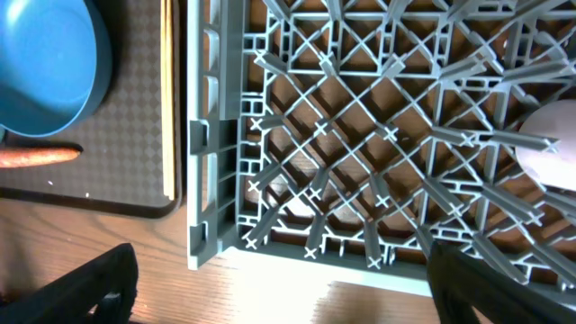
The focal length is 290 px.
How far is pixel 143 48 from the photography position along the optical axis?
350 millimetres

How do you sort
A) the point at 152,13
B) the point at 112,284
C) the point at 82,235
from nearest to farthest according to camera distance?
1. the point at 112,284
2. the point at 152,13
3. the point at 82,235

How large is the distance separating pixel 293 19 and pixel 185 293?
14.79 inches

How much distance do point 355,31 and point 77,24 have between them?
337 mm

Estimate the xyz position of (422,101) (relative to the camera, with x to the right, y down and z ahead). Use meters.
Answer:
(0.136, -0.059, 0.287)

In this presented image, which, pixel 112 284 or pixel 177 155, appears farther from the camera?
pixel 177 155

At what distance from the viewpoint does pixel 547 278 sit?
29.3cm

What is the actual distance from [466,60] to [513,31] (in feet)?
0.31

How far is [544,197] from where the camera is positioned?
273 mm

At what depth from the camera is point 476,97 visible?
27.4cm

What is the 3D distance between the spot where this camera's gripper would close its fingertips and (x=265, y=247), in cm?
26.1

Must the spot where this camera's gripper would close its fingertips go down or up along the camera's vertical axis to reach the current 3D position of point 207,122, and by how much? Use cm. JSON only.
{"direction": "up", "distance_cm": 6.9}

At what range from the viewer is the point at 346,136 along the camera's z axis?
0.32 m

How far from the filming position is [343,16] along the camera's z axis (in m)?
0.28

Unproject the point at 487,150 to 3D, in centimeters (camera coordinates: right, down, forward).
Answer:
(19.6, -1.0, 28.1)

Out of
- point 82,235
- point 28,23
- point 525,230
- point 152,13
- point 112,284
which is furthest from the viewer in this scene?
point 82,235

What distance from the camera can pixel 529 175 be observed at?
0.27m

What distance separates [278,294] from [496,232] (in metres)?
0.26

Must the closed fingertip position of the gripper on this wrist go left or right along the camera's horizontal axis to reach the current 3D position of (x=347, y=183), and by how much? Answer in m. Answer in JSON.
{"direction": "right", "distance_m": 0.070}

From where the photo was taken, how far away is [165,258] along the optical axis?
40.2cm

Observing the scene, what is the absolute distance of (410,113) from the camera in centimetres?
29.3

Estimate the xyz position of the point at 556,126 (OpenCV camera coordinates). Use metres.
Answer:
(0.212, -0.027, 0.225)

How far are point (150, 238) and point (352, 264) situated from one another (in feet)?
0.89

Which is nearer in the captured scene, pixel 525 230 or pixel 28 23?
pixel 525 230

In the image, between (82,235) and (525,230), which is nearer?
(525,230)

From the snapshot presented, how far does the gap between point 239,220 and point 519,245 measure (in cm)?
29.7

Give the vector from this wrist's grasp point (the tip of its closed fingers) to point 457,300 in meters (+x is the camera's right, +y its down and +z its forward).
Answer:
(0.049, 0.004, -0.013)
